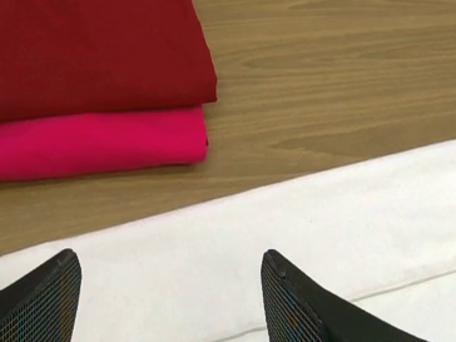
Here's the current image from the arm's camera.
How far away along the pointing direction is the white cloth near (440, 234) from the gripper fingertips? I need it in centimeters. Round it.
14

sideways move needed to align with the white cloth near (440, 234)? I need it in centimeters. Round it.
20 right

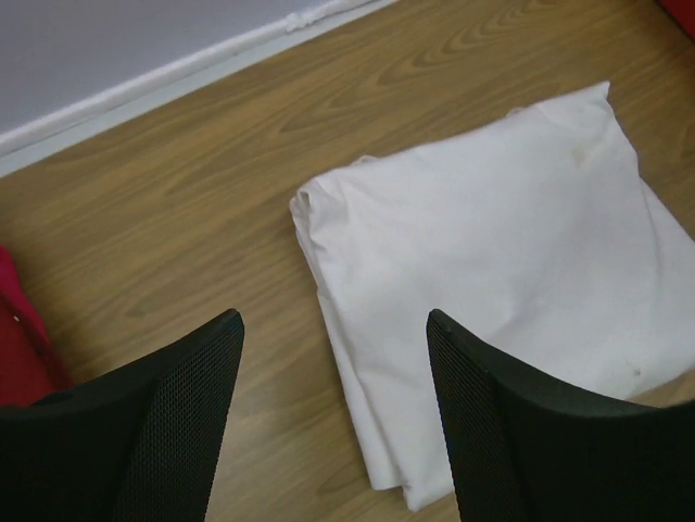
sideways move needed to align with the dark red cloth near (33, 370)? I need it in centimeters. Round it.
17 left

